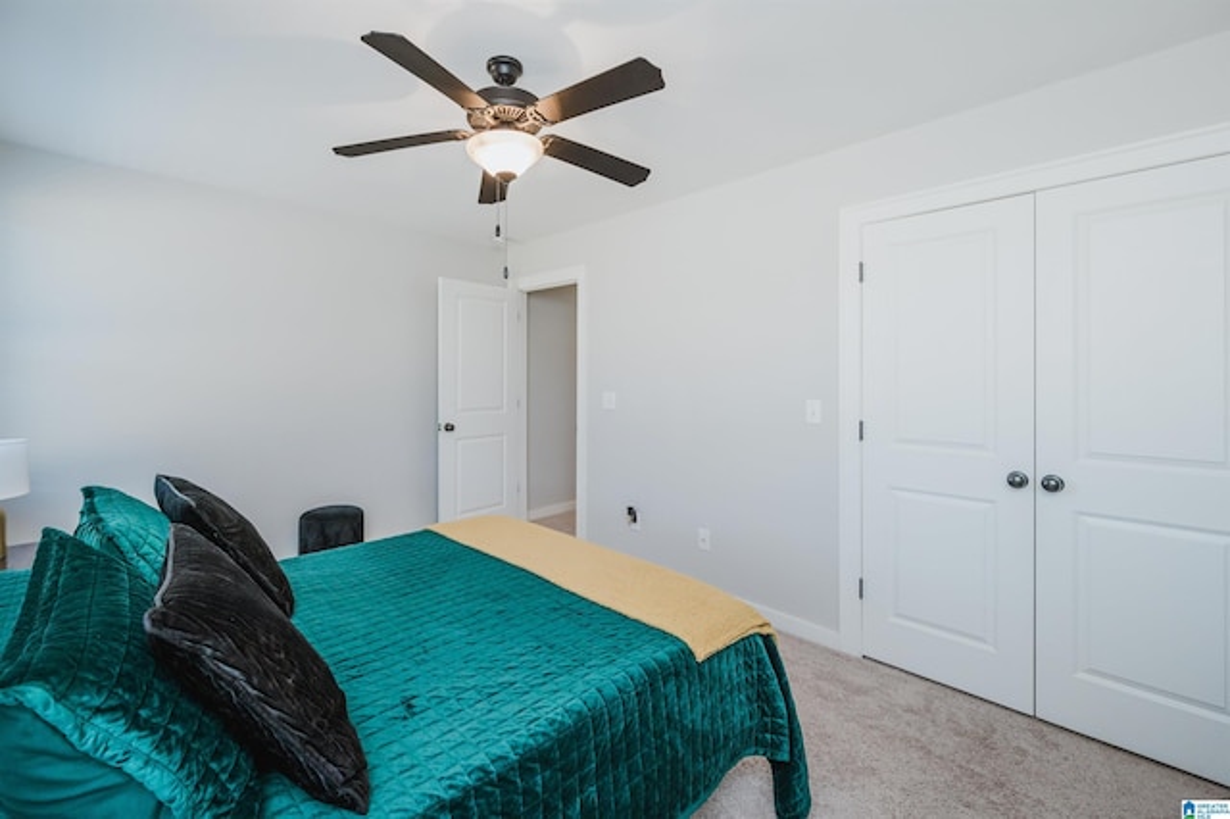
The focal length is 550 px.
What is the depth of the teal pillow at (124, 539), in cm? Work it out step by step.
Edges: (81, 502), (166, 557)
Real size ≈ 28.0 cm
Size in pixels = sqrt((166 - 81)^2 + (557 - 502)^2) = 101 px
Depth = focal length * real size / size in pixels = 550 * 28.0 / 101 = 152.5 cm
